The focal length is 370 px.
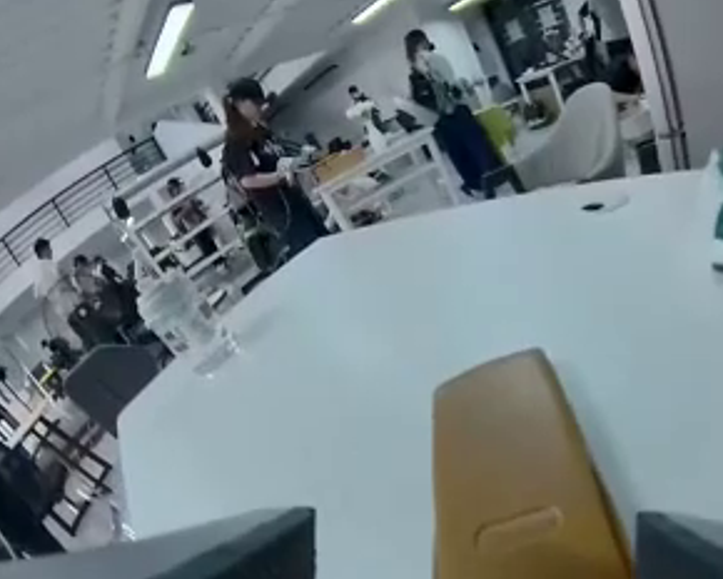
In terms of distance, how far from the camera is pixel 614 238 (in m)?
0.29

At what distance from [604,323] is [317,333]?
0.34 metres

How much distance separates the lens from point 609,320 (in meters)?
0.21

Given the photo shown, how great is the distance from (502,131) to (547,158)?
7.339ft

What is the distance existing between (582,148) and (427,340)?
993mm

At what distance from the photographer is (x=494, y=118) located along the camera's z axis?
299.9 centimetres

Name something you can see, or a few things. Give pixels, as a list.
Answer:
- calculator [524, 500]

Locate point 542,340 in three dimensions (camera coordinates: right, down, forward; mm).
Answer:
(123, 35, 237)

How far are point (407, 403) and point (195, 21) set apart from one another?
4.59 meters

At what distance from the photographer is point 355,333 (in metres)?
0.42

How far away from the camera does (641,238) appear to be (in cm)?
26.5

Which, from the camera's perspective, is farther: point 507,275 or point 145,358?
point 145,358

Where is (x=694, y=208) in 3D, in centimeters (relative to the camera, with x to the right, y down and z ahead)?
(29.3, -8.4, 25.5)

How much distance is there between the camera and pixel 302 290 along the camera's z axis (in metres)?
0.68

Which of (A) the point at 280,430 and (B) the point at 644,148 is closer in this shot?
(A) the point at 280,430

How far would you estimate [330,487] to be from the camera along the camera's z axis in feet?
0.79

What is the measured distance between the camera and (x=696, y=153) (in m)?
0.57

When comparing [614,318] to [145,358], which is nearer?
[614,318]
